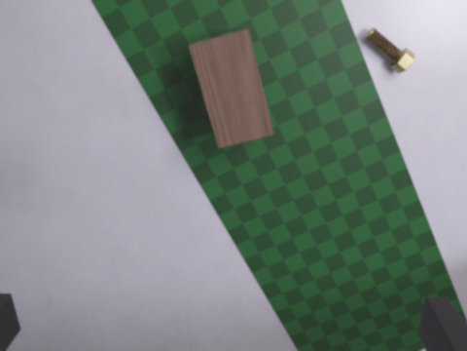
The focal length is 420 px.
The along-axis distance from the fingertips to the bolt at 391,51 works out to 0.308 metres.
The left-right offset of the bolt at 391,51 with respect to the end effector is 0.131 metres to the right.
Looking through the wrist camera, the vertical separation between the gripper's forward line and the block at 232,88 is 0.006 metres up.
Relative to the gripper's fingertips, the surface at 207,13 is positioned 0.036 metres to the left, 0.061 metres up and 0.320 metres forward.
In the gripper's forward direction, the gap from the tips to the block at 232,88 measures 0.258 metres.
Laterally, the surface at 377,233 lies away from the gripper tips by 0.142 metres to the right.
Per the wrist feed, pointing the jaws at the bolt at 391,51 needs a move up.
